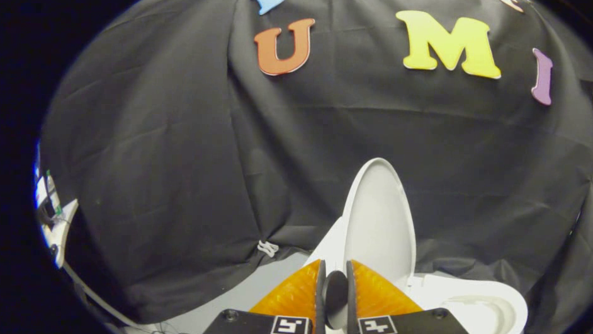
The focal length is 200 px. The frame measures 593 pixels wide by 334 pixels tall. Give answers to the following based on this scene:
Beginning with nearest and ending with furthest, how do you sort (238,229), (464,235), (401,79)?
1. (401,79)
2. (464,235)
3. (238,229)

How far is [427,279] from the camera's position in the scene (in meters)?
0.386

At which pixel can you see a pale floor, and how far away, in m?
(245, 296), 0.945 m

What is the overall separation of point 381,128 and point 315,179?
45.3cm

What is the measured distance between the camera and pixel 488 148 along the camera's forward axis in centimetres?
54.5

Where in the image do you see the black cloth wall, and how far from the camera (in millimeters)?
[194, 160], 913 millimeters

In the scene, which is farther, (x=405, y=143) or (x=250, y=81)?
(x=250, y=81)

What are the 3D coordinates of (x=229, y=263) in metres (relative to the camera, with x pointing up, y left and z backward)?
(-0.695, 0.478, -1.141)

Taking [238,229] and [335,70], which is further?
[238,229]

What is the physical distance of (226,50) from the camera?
852 mm

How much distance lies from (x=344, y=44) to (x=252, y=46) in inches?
19.18

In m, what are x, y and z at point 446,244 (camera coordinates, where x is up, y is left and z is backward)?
(-0.499, -0.821, -0.826)

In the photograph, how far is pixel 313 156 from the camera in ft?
3.303

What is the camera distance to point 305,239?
4.150 ft

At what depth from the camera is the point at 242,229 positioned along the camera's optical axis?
1.160 m

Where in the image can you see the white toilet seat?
(484, 315)

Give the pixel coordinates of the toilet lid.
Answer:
(378, 224)

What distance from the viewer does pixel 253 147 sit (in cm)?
109.9

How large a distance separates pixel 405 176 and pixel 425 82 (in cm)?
48.1

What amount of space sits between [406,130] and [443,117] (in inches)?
6.78

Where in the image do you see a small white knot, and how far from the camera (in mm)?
[268, 247], 1281 mm

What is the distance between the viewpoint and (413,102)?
2.156 feet
